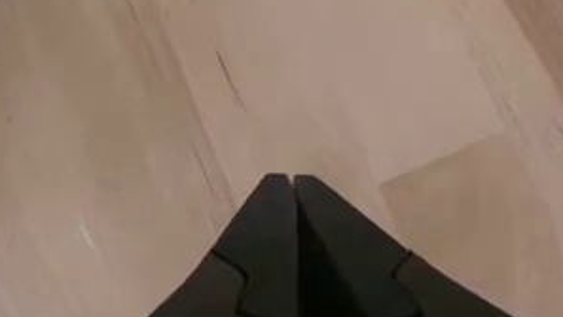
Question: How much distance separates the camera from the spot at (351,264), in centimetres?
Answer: Estimated at 7.5 cm.

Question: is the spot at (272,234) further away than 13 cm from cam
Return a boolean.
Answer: false

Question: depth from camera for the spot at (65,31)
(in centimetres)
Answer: Close to 21.4 cm.

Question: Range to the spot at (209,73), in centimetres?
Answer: The camera is 21.2 cm from the spot at (209,73).

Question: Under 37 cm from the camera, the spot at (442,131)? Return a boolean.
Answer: true

